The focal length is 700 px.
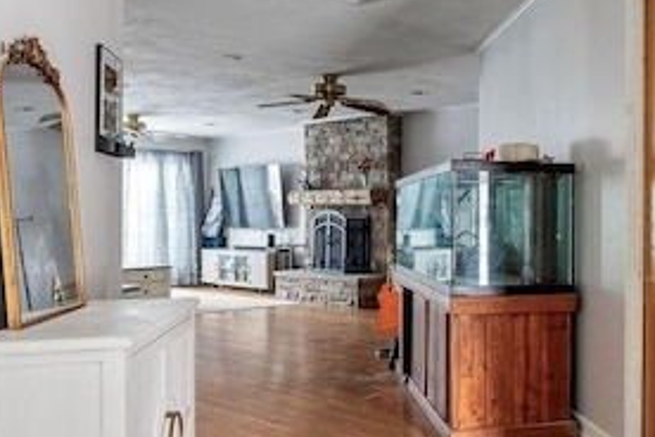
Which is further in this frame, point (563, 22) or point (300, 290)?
point (300, 290)

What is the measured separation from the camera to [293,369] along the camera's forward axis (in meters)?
5.26

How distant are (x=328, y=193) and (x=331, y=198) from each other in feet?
0.28

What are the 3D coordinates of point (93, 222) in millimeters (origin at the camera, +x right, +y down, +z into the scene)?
(-790, 14, 2776)

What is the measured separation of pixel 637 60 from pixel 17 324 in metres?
2.37

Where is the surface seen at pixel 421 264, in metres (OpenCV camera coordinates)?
(0.60, 0.28, 4.26)

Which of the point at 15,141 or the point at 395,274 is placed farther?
the point at 395,274

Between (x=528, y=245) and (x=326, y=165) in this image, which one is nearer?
(x=528, y=245)

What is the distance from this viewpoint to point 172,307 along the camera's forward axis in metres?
2.25

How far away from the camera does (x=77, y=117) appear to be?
259 cm

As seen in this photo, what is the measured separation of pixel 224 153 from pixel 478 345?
9102mm

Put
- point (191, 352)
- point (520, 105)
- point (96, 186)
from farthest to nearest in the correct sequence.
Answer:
point (520, 105), point (96, 186), point (191, 352)

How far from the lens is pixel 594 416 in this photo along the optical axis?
3166 millimetres

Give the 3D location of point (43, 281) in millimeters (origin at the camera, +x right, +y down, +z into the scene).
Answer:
(-710, 167, 2078)

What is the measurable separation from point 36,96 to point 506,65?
3.27m

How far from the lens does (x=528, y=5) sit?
414 centimetres

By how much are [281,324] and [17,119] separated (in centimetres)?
567

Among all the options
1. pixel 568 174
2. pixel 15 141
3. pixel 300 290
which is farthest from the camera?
pixel 300 290

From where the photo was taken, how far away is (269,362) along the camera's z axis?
5.54m

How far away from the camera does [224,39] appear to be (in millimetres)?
5450

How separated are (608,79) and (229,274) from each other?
8.81 meters

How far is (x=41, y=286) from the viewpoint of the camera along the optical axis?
2.06m

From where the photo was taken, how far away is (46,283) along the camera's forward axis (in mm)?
2091
